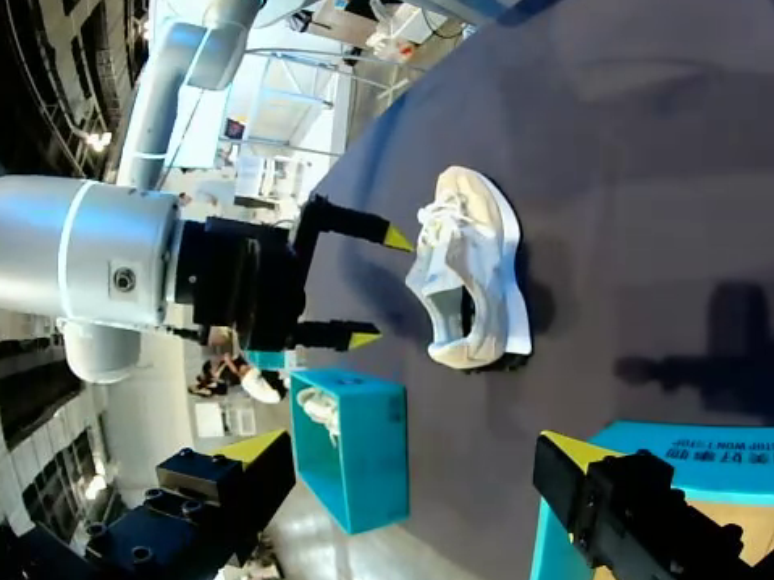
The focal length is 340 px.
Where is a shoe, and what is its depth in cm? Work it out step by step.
Pixel: (471, 236)
Endpoints: (410, 272), (514, 263)
Apparent size = √((514 - 410)² + (272 - 263)²) = 104 px
True size ≈ 13.5 cm
Depth = focal length × true size / apparent size = 340 × 13.5 / 104 = 44.1 cm
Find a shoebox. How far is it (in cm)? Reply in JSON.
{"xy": [356, 474], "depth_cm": 57.2}
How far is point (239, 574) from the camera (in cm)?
571.2
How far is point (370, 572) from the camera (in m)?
2.569
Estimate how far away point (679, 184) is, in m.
0.247
